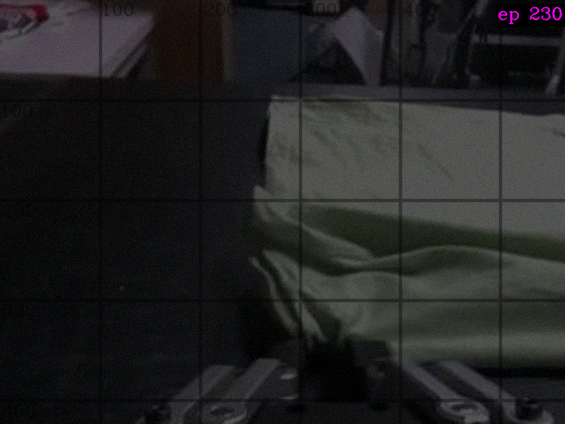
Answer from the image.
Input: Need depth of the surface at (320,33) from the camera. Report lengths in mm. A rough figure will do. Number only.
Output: 3789
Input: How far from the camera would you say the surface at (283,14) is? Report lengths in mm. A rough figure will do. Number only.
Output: 5718
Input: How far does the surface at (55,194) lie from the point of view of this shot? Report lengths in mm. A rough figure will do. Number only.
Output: 350
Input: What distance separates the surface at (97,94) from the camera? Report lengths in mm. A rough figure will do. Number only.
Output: 530
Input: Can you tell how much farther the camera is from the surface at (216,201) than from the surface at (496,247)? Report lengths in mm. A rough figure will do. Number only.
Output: 86
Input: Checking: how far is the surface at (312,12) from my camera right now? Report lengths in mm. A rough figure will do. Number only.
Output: 5829
